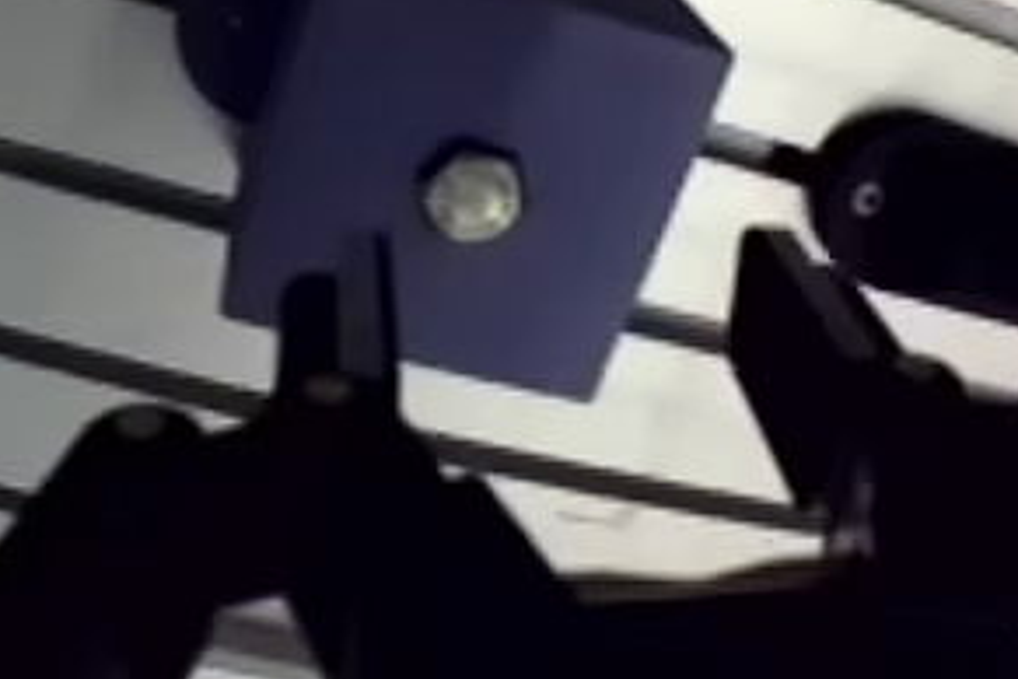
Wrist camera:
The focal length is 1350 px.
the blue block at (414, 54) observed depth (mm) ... 228
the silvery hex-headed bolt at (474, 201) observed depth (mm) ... 235
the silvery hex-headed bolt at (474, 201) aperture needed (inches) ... 0.7
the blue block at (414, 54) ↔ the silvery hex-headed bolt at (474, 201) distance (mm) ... 28
